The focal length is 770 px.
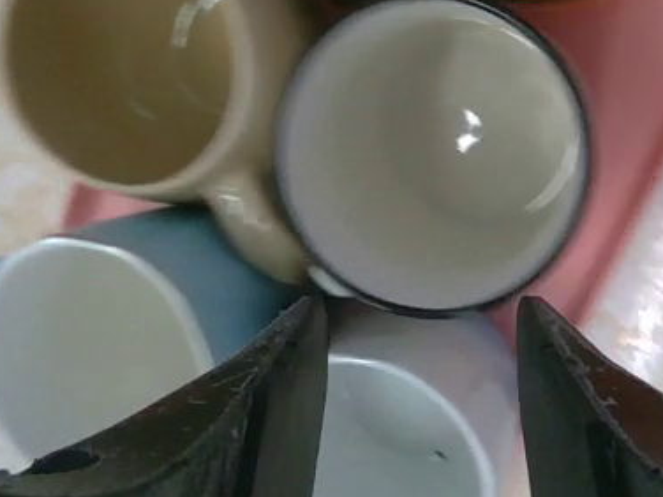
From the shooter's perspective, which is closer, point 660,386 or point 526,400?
point 526,400

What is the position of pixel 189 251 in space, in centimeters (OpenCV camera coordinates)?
(-4.1, 0.0, 23.6)

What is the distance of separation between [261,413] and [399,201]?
0.141 meters

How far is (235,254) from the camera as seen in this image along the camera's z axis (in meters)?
0.247

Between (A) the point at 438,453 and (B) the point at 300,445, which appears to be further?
(A) the point at 438,453

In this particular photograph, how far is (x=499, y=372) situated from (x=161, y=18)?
0.539 feet

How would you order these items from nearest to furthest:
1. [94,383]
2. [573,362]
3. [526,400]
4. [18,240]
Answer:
[573,362]
[526,400]
[94,383]
[18,240]

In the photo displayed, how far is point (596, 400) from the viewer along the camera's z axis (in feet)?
0.294

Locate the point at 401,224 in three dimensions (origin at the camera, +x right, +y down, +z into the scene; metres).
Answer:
(0.021, -0.007, 0.225)

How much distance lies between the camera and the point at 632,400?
0.297ft

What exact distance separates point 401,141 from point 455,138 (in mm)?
17

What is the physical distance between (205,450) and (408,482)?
210mm

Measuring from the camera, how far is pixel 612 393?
92 millimetres

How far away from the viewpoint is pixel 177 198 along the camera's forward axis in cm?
24.7

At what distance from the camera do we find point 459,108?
22.7 cm

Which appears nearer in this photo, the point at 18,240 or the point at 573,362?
the point at 573,362

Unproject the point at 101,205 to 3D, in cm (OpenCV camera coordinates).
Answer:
(-10.2, -2.0, 36.0)

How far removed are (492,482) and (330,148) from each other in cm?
10.9

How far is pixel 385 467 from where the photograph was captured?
0.930 feet

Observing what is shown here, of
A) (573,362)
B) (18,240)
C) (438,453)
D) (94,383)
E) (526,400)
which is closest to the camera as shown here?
(573,362)

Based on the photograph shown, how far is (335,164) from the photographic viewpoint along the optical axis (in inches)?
8.63

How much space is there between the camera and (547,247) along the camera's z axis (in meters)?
0.194

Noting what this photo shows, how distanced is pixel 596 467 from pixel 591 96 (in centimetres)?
22.5
